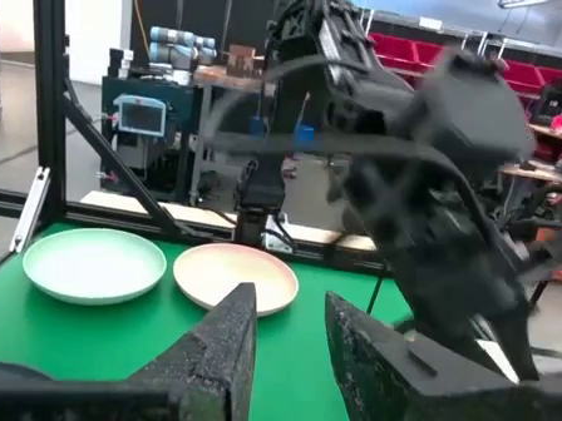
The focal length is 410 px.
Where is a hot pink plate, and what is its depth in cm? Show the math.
Location: (213, 267)
Edge pixels: (173, 269), (297, 287)
Size in pixels = sqrt((297 - 173)^2 + (287 - 269)^2) = 125 px
Physical size: about 18.7 cm
Distance from the camera = focal length * physical size / size in pixels = 410 * 18.7 / 125 = 61.3 cm
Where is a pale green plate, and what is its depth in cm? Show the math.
Location: (94, 267)
Edge pixels: (23, 266), (166, 266)
Size in pixels = 166 - 23 = 143 px
Physical size: about 18.8 cm
Distance from the camera = focal length * physical size / size in pixels = 410 * 18.8 / 143 = 53.9 cm
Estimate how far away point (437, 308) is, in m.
0.263
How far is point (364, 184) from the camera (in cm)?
29.3
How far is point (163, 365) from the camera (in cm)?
6.4
